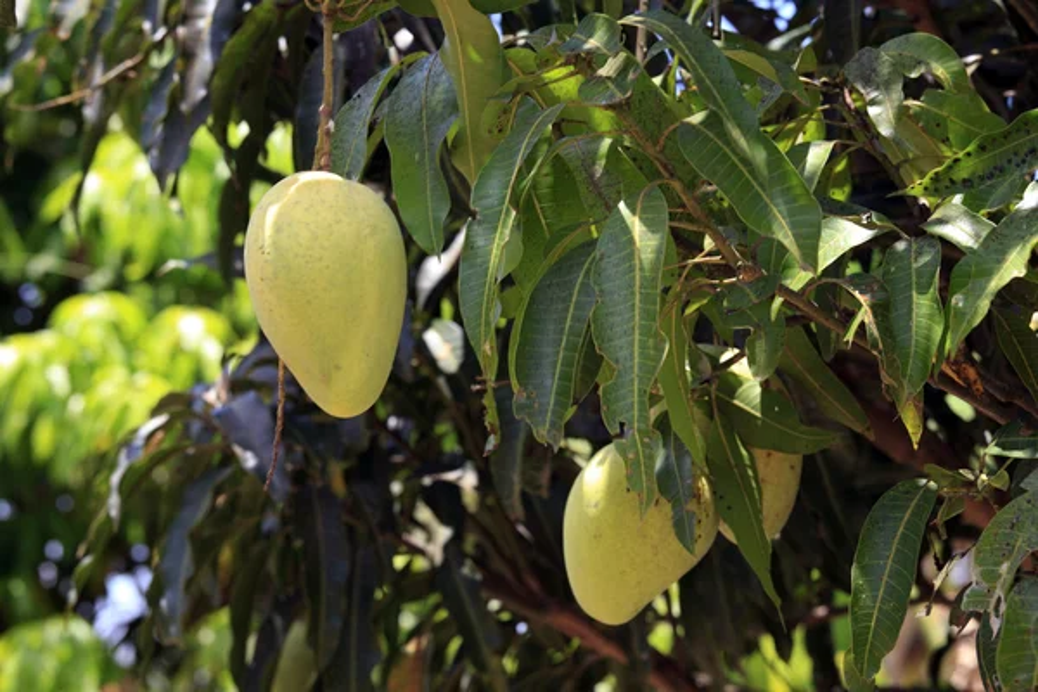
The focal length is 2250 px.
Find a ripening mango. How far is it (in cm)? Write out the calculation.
Position in the image: (329, 286)
Edge pixels: (307, 172), (352, 416)
Apparent size = √((352 - 307)² + (416 - 172)²) = 248 px
True size ≈ 12.4 cm
Depth = focal length · true size / apparent size = 2250 · 12.4 / 248 = 112.5 cm
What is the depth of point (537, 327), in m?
1.17
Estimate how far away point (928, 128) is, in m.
1.31
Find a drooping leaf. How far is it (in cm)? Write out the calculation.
Position in the image: (493, 243)
Edge pixels: (490, 447), (525, 101)
Apparent size = √((525 - 490)² + (447 - 101)²) = 348 px
True size ≈ 17.3 cm
Depth = focal length · true size / apparent size = 2250 · 17.3 / 348 = 111.9 cm
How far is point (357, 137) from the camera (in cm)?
121.9
